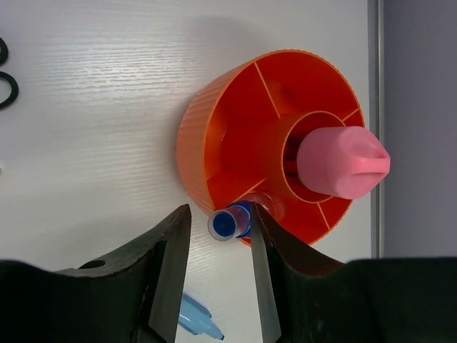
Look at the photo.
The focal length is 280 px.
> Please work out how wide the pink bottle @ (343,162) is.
Approximately 0.050 m.
